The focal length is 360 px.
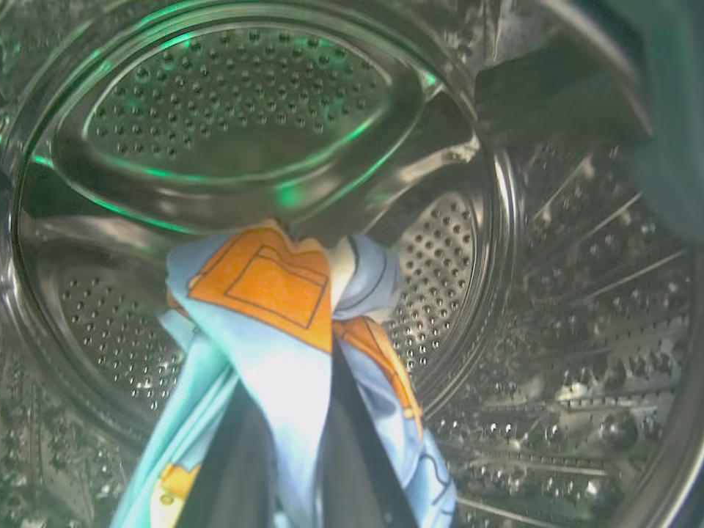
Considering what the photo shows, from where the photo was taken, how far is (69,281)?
0.328 meters

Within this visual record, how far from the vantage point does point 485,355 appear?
1.357 ft

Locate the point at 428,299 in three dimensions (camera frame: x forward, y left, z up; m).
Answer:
(0.415, -0.084, -0.041)

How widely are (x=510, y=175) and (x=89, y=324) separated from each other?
46.2 centimetres

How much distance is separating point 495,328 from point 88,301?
17.07 inches

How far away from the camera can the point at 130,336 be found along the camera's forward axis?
35.6 centimetres

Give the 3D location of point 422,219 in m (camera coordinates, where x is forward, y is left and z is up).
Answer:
(0.403, -0.075, 0.047)

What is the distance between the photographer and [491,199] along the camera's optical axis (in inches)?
15.76

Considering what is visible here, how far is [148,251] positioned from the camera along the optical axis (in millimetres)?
338

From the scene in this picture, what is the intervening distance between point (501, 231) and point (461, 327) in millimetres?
114

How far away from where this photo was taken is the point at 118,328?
35.1cm

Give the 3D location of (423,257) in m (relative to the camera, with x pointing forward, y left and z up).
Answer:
(0.405, -0.076, 0.007)

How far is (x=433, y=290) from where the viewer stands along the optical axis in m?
0.414

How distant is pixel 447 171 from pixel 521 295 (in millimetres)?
149

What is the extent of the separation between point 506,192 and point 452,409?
0.239 metres

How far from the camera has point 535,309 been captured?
0.379m

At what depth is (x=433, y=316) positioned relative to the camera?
0.421 m
